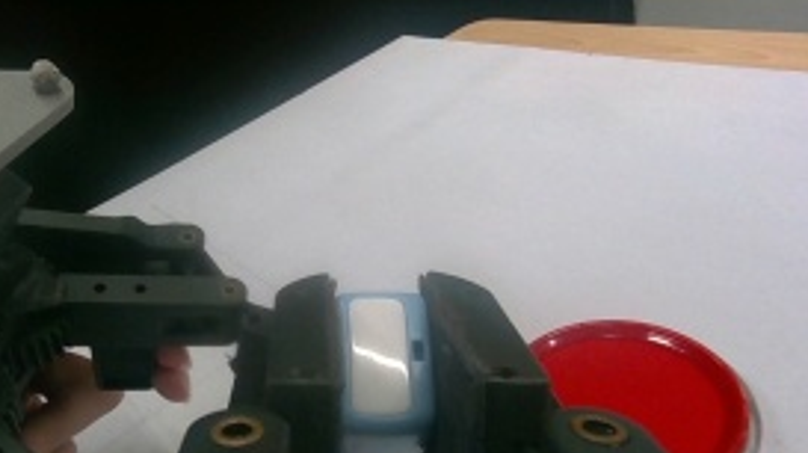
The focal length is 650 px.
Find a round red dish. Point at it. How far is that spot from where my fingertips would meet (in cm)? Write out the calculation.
Where the fingertips would meet: pixel (372, 329), depth ≈ 11.2 cm
Round red dish: pixel (628, 368), depth ≈ 21.9 cm
Ahead = object depth - fingertip depth = 21.9 - 11.2 = 10.7 cm
Right of the fingertips ≈ 9.6 cm
Down from the fingertips ≈ 2.0 cm
Straight-line distance = sqrt(ahead^2 + right^2 + down^2) = sqrt(10.7^2 + 9.6^2 + 2.0^2) = 14.5 cm
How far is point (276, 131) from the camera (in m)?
0.506
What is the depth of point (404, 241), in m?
0.341
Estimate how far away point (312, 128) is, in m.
0.489
